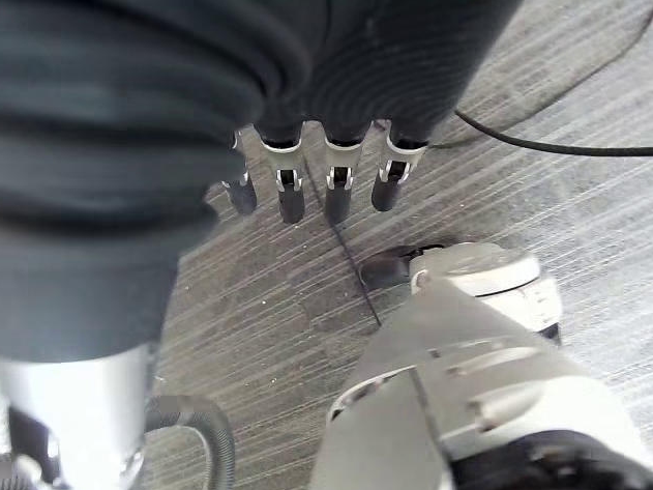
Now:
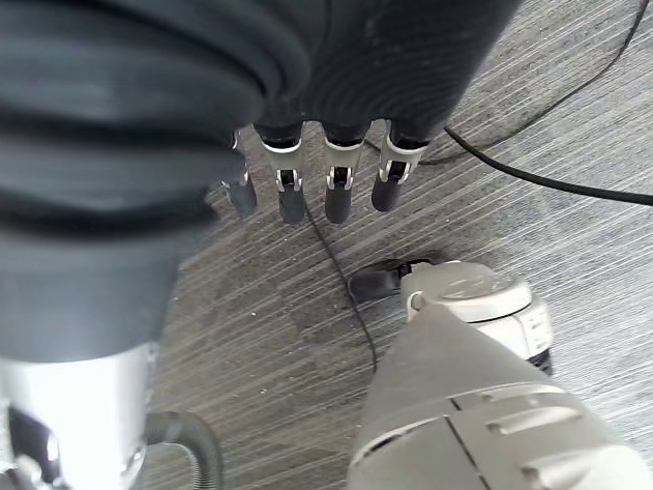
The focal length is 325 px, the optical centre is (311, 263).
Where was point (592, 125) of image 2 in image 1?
[613, 106]
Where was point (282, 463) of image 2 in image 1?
[292, 452]
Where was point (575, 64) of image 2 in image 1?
[596, 44]
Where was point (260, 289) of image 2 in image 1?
[270, 277]
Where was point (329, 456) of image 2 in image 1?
hidden
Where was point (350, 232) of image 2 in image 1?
[361, 218]
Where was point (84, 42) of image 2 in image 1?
on the gripper
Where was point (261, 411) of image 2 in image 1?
[271, 400]
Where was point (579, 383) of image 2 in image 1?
[596, 372]
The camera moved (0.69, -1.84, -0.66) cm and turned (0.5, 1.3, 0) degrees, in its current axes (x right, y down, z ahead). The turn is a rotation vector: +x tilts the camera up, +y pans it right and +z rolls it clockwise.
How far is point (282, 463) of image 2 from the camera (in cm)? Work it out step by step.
In image 1: (292, 452)
Lens distortion: small
Corrected for the turn = (292, 452) rotated by (-0.5, -1.3, 0) degrees = (284, 456)
Shift in y = 456 − 463 = -7 px, too small to triangulate
Depth ≈ 71.0 cm
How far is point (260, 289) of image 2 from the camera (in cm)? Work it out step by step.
In image 1: (270, 277)
Lens distortion: small
Corrected for the turn = (270, 277) rotated by (-0.5, -1.3, 0) degrees = (262, 280)
Shift in y = 280 − 289 = -9 px, too small to triangulate
Depth ≈ 65.6 cm
